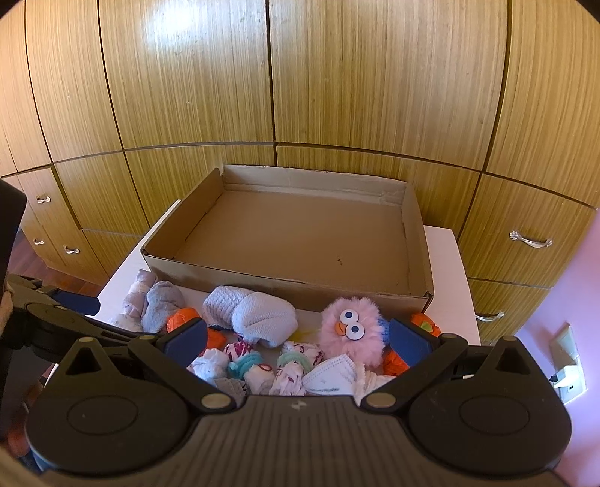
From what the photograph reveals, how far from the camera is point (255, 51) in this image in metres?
0.328

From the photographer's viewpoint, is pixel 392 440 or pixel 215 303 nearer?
pixel 392 440

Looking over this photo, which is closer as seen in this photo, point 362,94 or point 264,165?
point 362,94

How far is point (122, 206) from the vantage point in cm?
59.8

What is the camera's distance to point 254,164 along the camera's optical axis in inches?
18.25

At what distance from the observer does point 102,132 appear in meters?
0.457

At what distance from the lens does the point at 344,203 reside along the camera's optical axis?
0.441 metres

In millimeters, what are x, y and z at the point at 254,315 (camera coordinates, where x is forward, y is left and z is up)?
(244, 43, -53)

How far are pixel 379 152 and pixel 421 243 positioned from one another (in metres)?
0.178

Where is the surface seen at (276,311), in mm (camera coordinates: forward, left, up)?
(252, 24, -50)

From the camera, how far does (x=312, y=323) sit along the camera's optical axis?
0.933 ft

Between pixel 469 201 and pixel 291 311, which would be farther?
pixel 469 201

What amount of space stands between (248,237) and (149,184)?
32.2 centimetres

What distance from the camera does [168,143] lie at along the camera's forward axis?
46.0cm

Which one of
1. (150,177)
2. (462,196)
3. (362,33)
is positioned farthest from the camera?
(150,177)

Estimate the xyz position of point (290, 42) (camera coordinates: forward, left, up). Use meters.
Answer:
(0.311, 0.018, 0.303)

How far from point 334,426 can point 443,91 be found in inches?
16.63

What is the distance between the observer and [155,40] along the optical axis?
31.9 cm

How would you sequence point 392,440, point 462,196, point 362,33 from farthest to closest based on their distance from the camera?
point 462,196, point 362,33, point 392,440

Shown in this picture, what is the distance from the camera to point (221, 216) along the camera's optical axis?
43.4 centimetres

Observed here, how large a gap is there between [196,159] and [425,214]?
426 mm

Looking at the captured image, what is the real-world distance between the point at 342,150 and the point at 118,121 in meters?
0.457

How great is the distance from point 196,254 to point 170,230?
5.0cm
